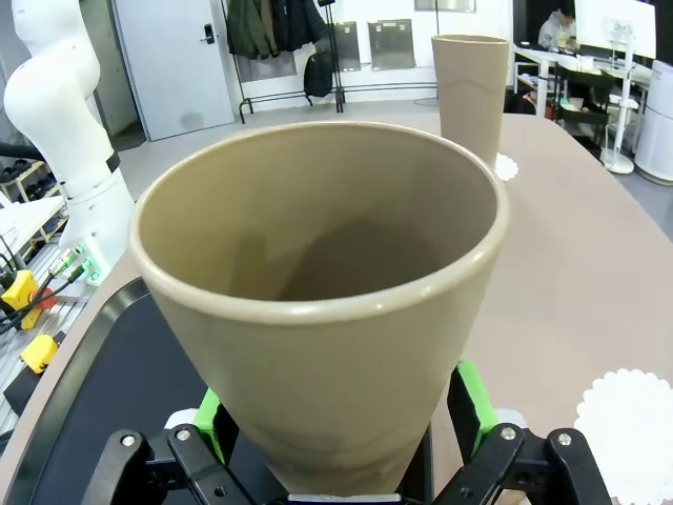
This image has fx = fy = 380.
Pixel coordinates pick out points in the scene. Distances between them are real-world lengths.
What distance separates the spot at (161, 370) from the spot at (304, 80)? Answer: 3613 mm
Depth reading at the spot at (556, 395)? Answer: About 196 mm from the camera.
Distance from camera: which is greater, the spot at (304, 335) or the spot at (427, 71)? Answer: I'd go with the spot at (427, 71).
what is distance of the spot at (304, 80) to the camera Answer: About 3345 mm from the camera.
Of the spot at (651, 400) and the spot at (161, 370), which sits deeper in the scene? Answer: The spot at (161, 370) is farther.
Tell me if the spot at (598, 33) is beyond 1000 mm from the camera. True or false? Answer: true
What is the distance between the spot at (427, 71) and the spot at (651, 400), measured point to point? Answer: Best guess: 3877 mm.
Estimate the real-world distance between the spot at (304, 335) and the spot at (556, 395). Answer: About 211 mm apart.
